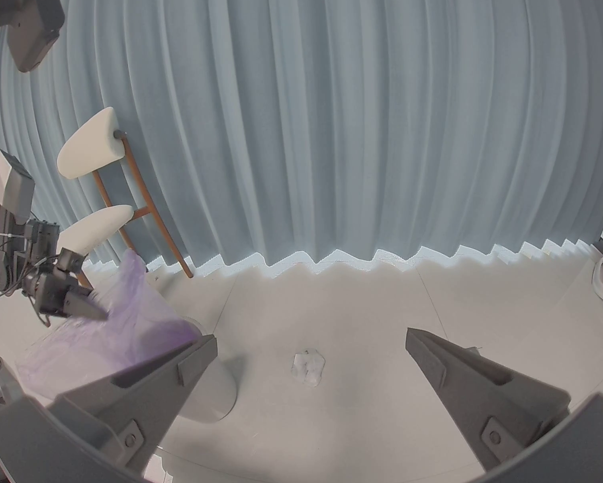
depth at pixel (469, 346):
49.2 cm
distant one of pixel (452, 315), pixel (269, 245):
pixel (269, 245)
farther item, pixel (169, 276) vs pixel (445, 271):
pixel (169, 276)
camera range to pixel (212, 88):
58.0 cm
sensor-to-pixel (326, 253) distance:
90.7 cm
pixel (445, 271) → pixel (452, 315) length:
24.7 cm
